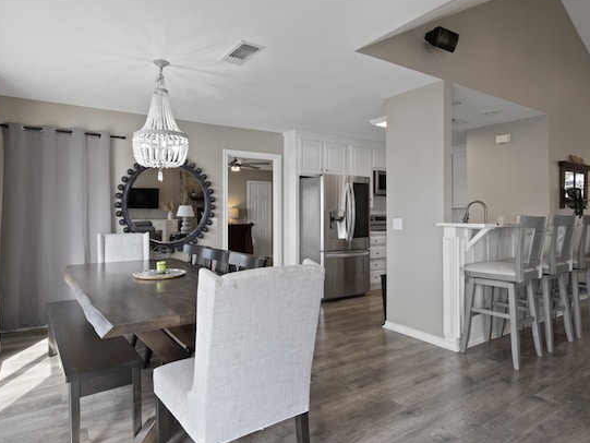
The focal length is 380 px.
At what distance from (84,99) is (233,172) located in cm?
385

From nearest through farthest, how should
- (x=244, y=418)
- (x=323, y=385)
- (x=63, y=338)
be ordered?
(x=244, y=418), (x=63, y=338), (x=323, y=385)

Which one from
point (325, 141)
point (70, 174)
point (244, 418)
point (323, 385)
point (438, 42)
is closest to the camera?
point (244, 418)

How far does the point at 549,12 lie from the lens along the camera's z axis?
4.71m

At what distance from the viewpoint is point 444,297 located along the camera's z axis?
337cm

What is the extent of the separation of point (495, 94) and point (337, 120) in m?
1.68

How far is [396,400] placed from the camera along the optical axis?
2360mm

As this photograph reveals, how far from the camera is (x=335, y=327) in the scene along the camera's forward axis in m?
3.87

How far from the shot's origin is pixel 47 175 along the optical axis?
3770mm

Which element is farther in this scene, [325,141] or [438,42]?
[325,141]

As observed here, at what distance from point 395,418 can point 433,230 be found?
70.7 inches

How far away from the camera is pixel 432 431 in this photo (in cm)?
203

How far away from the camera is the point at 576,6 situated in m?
4.98

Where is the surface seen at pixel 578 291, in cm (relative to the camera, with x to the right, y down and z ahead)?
(270, 67, 374)

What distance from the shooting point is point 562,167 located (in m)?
4.77

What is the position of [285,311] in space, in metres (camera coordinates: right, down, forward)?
(-0.04, 0.34, 1.45)

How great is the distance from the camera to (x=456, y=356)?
124 inches

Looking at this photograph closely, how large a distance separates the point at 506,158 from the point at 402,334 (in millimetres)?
2788

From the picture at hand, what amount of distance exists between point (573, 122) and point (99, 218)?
588 centimetres

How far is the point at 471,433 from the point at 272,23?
261 centimetres

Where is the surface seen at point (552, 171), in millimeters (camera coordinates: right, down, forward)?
(3060, -589, 4674)

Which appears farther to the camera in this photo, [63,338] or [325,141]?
[325,141]

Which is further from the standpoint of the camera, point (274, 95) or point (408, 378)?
point (274, 95)
